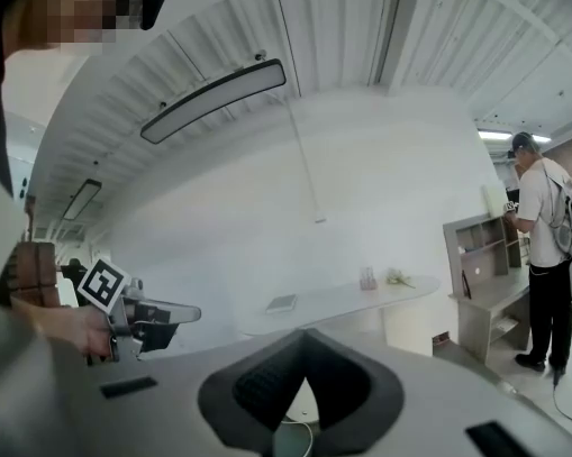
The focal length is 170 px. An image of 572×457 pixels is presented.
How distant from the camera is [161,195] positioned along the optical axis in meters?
1.771

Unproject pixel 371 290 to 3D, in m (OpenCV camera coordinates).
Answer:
(0.525, 0.377, 0.919)

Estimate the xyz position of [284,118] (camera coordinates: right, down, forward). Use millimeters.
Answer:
(-26, -1082, 1530)

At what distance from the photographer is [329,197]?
4.372 ft

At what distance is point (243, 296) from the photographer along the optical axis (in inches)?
54.66

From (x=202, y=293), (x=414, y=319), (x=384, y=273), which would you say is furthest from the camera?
(x=202, y=293)

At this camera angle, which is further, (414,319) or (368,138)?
(368,138)

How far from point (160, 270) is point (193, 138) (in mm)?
1536

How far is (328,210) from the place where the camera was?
1.320 m

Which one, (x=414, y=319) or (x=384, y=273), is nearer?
(x=414, y=319)

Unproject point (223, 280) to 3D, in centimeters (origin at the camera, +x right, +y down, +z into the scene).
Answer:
(-57.6, 45.9, 145.1)

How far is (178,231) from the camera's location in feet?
5.373

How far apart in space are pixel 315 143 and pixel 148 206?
2.028m

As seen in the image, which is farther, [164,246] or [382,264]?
[164,246]

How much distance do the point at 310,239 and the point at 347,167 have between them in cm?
68.0

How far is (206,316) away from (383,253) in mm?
1705

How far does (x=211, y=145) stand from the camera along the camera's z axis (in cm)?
168.4

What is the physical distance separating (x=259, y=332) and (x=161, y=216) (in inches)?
69.46

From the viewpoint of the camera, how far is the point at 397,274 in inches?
35.59

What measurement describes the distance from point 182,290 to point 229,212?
0.948 metres

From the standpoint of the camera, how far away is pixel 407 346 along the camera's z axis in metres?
0.671

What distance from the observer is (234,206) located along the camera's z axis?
151.4cm

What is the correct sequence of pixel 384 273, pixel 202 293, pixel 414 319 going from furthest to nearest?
pixel 202 293
pixel 384 273
pixel 414 319
